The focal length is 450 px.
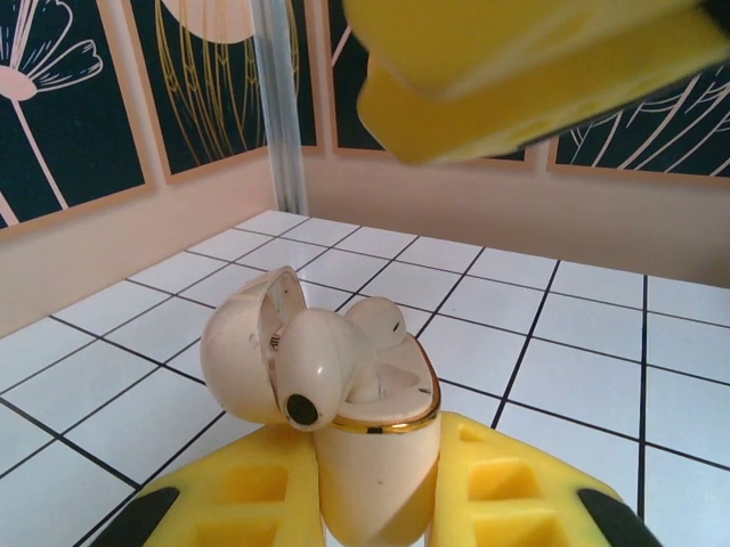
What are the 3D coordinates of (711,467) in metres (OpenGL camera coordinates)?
(0.238, -0.131, -0.306)

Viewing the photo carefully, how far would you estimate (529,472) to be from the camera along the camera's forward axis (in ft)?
0.218

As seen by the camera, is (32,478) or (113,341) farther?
(113,341)

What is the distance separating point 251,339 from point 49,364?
479 millimetres

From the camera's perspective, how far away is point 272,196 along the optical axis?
2.723 ft

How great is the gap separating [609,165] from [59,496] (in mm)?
663

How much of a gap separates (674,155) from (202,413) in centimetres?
59.7

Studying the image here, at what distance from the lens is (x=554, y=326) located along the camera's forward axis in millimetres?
461

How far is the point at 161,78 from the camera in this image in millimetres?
591

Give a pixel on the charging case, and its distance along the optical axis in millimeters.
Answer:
[375,484], 68 millimeters

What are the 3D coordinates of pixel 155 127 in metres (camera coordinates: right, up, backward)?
(-0.276, 0.199, -0.598)

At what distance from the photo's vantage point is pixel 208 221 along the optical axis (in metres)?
0.706

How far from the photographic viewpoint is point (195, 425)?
14.21 inches

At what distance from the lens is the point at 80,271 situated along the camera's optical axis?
0.546 m

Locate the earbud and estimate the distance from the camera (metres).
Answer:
[319, 365], 0.061 metres

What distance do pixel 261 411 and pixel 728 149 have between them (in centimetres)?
64.5

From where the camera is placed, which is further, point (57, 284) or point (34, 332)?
point (57, 284)

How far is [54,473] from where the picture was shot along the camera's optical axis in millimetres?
325
